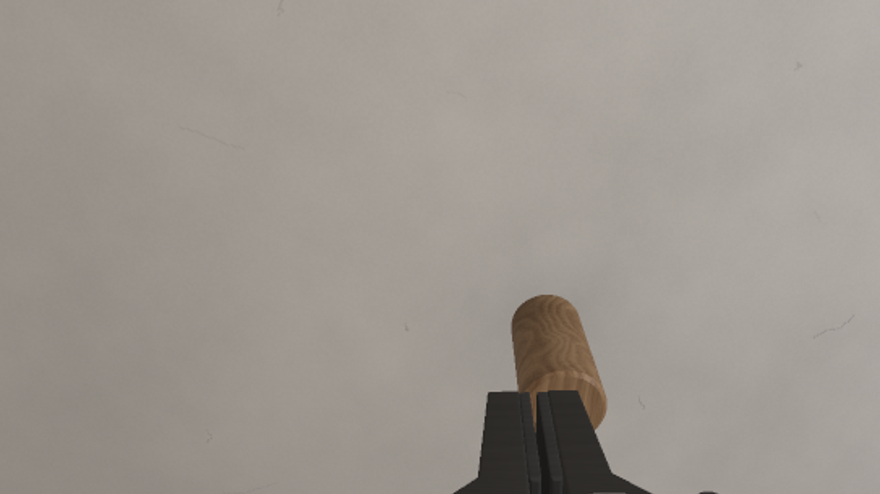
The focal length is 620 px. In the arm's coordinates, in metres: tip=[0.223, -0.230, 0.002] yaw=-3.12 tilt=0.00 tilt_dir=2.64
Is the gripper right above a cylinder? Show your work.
Cylinder: pixel (555, 353)
Going straight down, the gripper lands at: (512, 289)
Error right in the picture ~ 0.008 m
Error up in the picture ~ -0.002 m
Picture right, in the arm's axes = (cos(yaw), sin(yaw)) = (cos(-3.12), sin(-3.12)) = (-1.000, -0.022)
Picture up, in the arm's axes = (-sin(yaw), cos(yaw)) = (0.022, -1.000)
Move = error right * picture right + error up * picture up = 0.008 * (-1.000, -0.022) + (-0.002) * (0.022, -1.000) = (-0.008, 0.002) m
Target = tip + move = (0.223, -0.230) + (-0.008, 0.002) = (0.215, -0.228) m
Distance to move = sqrt((-0.008)**2 + 0.002**2) = 0.008 m
Lined up (within 0.02 m)? 0.008 < 0.02, so yes
